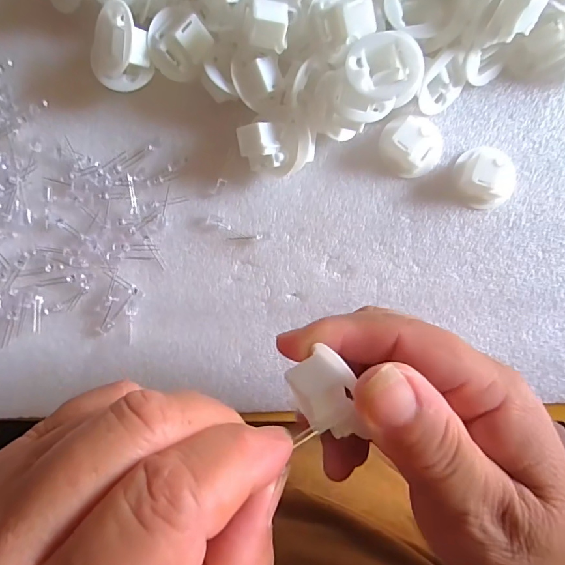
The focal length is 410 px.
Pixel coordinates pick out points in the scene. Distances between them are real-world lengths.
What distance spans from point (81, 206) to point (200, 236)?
66 mm

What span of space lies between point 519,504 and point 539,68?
0.21 metres

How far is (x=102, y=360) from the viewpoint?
226 millimetres

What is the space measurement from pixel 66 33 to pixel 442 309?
0.827ft

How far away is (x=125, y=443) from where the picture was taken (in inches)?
3.59

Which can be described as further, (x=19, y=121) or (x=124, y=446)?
(x=19, y=121)

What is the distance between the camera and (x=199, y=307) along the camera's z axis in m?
0.23

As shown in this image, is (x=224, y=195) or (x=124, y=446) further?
(x=224, y=195)

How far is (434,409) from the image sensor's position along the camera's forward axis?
4.57 inches

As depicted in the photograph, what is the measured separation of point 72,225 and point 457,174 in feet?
0.69

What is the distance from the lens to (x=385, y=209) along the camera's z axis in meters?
0.22

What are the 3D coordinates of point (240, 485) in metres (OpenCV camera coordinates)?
(-0.009, 0.045, 0.093)

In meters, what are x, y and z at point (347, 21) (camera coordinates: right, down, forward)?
(0.029, -0.116, 0.181)

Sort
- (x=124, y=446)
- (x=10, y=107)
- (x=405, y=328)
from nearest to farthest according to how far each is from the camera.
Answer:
(x=124, y=446), (x=405, y=328), (x=10, y=107)

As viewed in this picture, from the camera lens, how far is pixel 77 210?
22.2 centimetres

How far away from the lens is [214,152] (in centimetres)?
22.2

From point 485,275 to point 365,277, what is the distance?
0.214 feet

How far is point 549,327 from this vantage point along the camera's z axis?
226mm

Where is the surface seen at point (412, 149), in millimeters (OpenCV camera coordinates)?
(66, -68, 209)

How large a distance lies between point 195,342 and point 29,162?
133mm

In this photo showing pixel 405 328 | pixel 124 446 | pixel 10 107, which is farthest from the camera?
pixel 10 107

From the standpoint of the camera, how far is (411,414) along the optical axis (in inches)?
4.46
